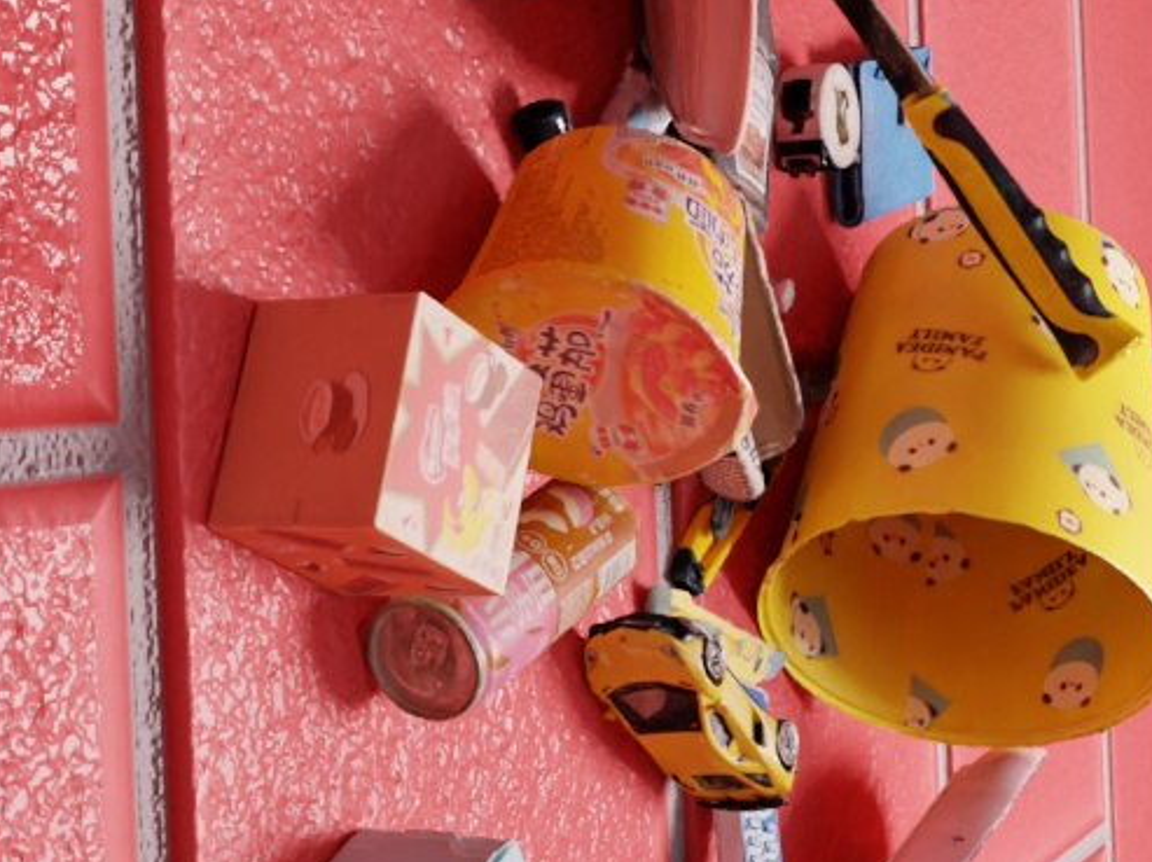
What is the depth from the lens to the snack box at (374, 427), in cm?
82.4
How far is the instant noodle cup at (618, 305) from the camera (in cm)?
94.3
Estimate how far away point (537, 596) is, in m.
0.894
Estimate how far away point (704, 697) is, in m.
1.036
